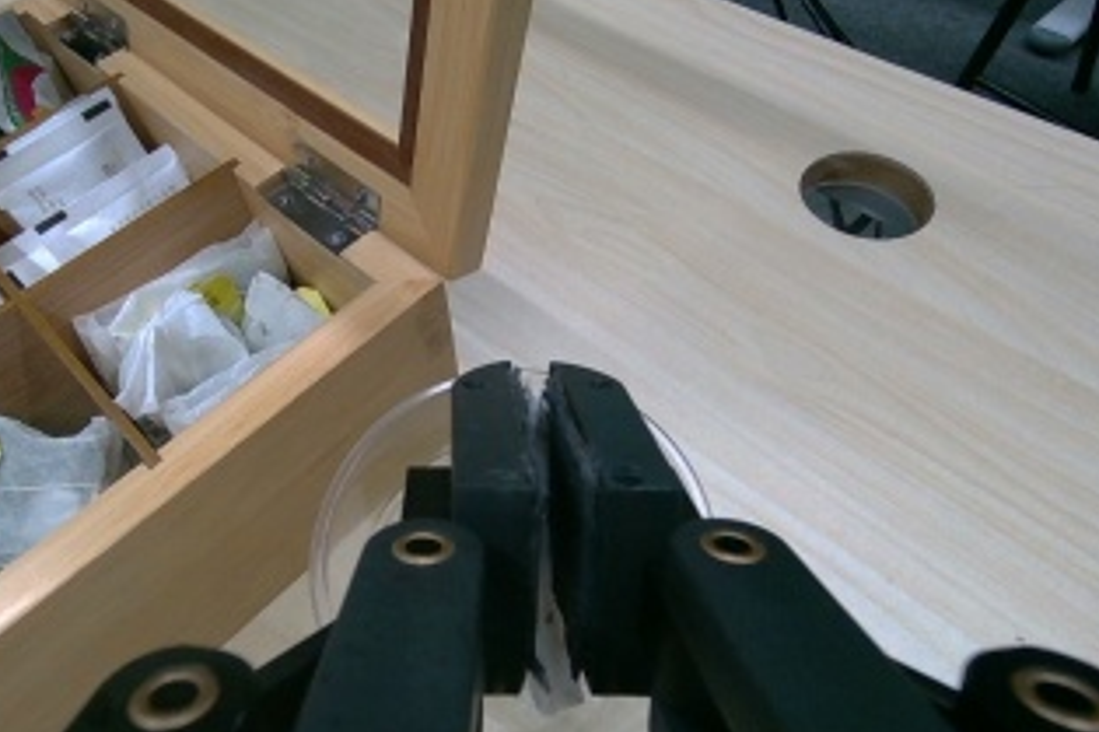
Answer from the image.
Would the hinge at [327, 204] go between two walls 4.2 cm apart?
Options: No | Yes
Yes
